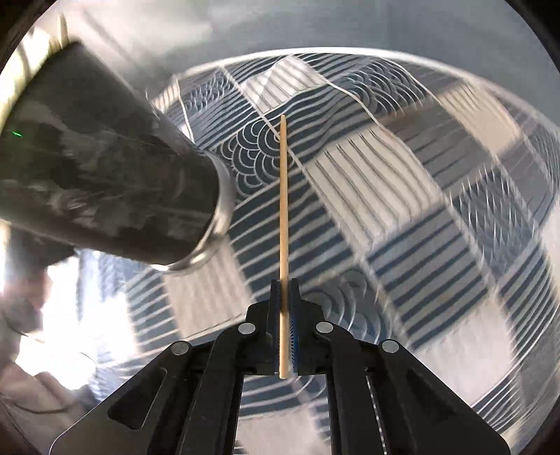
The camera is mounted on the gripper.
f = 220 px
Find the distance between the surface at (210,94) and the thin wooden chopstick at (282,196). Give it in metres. 0.186 m.
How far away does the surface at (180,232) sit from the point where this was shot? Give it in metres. 0.127 m.
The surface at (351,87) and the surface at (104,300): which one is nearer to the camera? The surface at (351,87).
